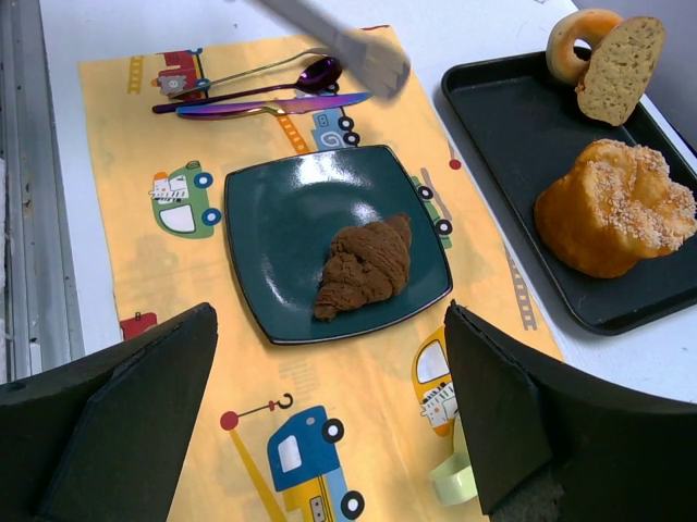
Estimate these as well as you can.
Query: what's the real distance the spot at [233, 362] to the spot at [469, 226]
In cm, please. Answer in a sentence.
Result: I'd say 26.3 centimeters.
Query: Camera-to-spot at [535, 474] range (cm)? Tell me briefly.
Result: Depth: 8.1 centimeters.
Query: What distance is there between the spot at [94, 69] and the spot at [535, 474] (cm)? Tell me briefly.
Result: Somewhere around 55.3 centimeters.
